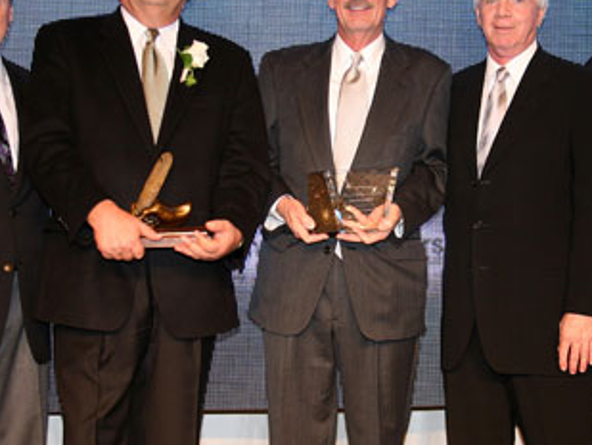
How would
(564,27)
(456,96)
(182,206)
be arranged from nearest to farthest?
1. (182,206)
2. (456,96)
3. (564,27)

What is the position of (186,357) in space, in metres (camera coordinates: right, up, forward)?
(-0.31, -0.38, 2.56)

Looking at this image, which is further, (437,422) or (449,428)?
(437,422)

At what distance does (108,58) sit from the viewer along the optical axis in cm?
263

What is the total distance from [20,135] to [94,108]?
15.1 inches

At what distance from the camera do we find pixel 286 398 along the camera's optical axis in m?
2.87

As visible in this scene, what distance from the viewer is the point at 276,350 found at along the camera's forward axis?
9.42ft

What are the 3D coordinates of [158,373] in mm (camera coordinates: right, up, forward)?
(-390, -425, 2548)

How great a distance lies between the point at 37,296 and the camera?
282 centimetres

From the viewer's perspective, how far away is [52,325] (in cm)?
281

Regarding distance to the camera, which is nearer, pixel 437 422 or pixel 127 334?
pixel 127 334

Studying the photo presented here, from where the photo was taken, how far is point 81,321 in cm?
249

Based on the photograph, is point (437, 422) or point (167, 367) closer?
point (167, 367)

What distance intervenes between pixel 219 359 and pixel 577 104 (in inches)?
71.4

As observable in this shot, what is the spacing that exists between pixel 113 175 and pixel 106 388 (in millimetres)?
599

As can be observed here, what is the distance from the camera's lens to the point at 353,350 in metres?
2.83

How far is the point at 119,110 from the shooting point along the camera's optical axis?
2.59 metres

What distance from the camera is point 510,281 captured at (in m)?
2.74

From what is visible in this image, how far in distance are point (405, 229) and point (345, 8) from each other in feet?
2.48

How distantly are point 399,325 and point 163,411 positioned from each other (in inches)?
30.6

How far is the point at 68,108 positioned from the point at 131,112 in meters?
0.20

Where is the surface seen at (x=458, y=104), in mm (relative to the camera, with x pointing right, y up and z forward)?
(539, 390, 2937)

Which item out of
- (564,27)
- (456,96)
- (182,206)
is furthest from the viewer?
(564,27)
